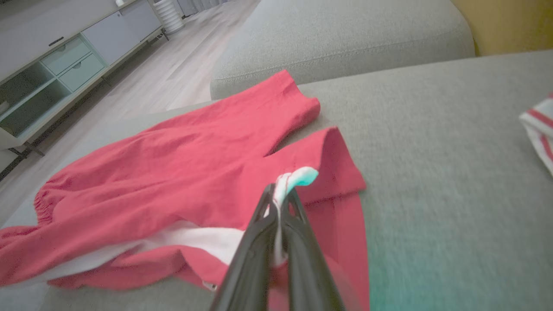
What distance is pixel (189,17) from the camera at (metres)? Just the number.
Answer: 3.25
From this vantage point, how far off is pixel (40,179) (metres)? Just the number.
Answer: 1.25
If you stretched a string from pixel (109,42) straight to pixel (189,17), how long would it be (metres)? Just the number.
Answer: 1.80
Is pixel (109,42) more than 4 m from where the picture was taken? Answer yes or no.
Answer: no
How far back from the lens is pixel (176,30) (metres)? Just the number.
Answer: 2.82
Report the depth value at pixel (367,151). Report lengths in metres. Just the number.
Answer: 0.17
